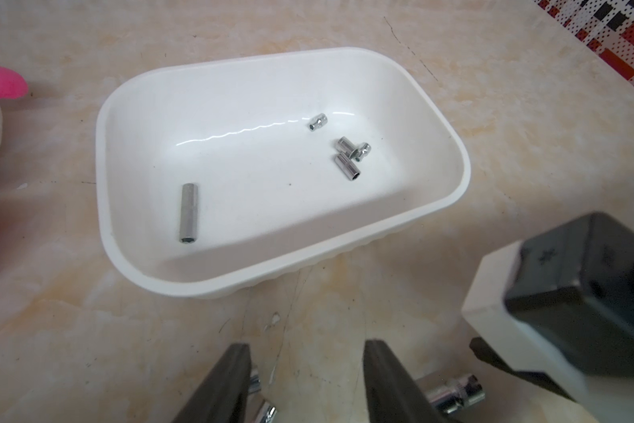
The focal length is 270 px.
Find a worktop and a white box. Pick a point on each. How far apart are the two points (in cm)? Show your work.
Worktop: pixel (84, 340), depth ≈ 16.9 cm
White box: pixel (461, 173), depth ≈ 19.6 cm
Difference in the image plane ≈ 27.2 cm
Depth difference = 19.6 - 16.9 = 2.7 cm
Total distance = sqrt(difference in the image plane^2 + depth difference^2) = sqrt(27.2^2 + 2.7^2) = 27.3 cm
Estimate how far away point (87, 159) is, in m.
0.230
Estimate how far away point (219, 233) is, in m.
0.213
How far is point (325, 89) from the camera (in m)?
0.269
